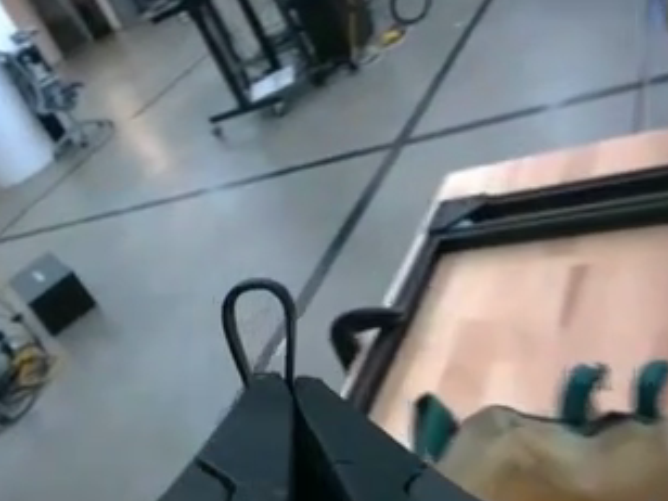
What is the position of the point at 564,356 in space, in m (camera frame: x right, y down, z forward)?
(0.183, 0.087, 0.597)

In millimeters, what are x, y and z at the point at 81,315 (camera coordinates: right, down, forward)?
(-1217, 312, 3237)

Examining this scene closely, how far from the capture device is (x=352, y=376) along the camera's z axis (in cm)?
67.3

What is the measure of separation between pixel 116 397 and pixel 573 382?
7.823 feet

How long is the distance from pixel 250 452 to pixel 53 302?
10.941ft

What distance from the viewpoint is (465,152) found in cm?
302.7

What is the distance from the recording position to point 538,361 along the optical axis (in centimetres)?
60.5

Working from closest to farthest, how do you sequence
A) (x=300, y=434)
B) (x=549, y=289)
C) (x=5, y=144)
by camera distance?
1. (x=300, y=434)
2. (x=549, y=289)
3. (x=5, y=144)

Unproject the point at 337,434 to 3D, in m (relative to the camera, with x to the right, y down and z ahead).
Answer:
(0.000, 0.022, 0.083)

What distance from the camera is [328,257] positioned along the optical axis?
274.2 cm

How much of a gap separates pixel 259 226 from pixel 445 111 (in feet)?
3.416

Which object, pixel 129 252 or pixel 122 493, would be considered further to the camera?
pixel 129 252

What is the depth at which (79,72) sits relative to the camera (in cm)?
623.9

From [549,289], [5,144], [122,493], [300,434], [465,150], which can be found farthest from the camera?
[5,144]

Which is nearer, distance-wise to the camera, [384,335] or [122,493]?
[384,335]

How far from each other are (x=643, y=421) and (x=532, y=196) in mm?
484

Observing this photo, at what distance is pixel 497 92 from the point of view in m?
3.399

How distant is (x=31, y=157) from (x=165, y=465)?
413.6 cm

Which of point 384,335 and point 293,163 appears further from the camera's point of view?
point 293,163

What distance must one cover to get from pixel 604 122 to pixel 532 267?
7.283 ft

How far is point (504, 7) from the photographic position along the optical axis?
4.422 meters

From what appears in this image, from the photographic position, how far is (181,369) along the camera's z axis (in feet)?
8.165

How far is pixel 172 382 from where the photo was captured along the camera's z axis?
2.421 metres
